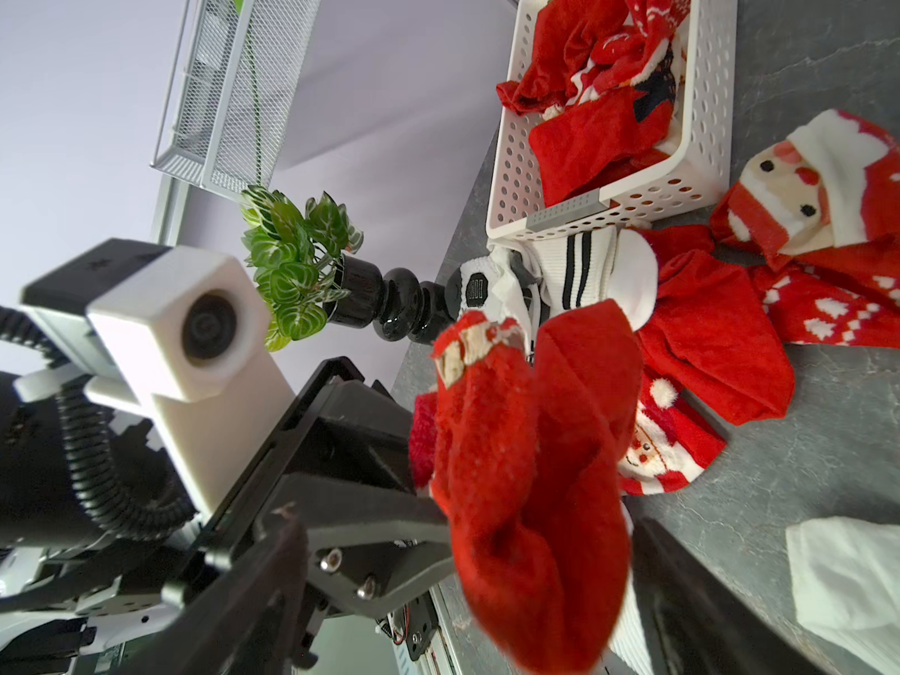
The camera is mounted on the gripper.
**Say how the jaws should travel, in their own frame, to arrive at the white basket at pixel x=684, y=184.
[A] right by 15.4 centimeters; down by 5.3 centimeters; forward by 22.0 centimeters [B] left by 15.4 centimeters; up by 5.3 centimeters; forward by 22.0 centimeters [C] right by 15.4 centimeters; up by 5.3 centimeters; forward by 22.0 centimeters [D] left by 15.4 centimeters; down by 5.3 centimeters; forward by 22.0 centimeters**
C

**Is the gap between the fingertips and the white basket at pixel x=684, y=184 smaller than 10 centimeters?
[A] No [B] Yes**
A

